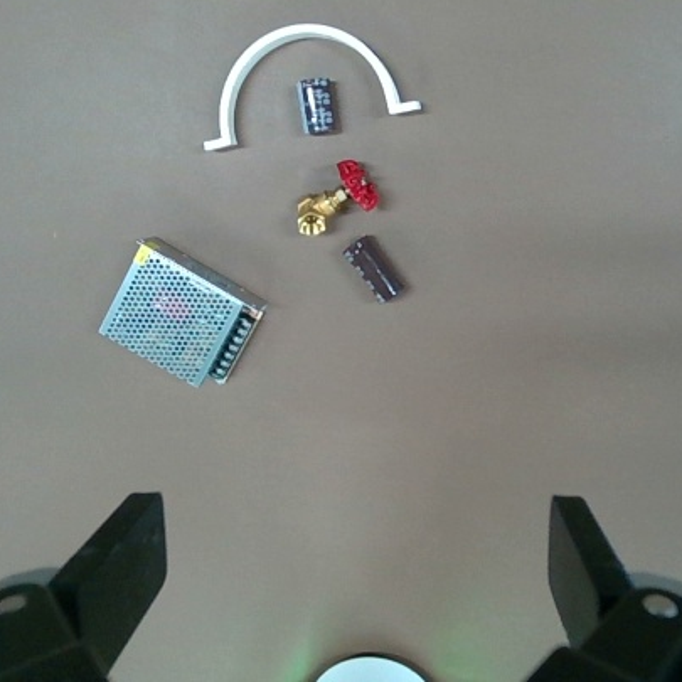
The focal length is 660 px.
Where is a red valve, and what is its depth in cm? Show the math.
Location: (361, 189)
Edge pixels: (342, 160), (373, 208)
Apparent size = sqrt((373 - 342)^2 + (208 - 160)^2) = 57 px
Physical size: about 5.1 cm
Distance from the camera = focal length * physical size / apparent size = 660 * 5.1 / 57 = 59.1 cm
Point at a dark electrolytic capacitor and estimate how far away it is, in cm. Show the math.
Location: (364, 253)
Edge pixels: (354, 241), (394, 297)
Apparent size = sqrt((394 - 354)^2 + (297 - 241)^2) = 69 px
Physical size: about 6.5 cm
Distance from the camera = focal length * physical size / apparent size = 660 * 6.5 / 69 = 62.2 cm
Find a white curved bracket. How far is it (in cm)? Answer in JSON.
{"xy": [285, 34], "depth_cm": 57.5}
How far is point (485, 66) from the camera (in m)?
0.591
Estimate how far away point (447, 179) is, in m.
0.612
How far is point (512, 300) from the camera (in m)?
0.631
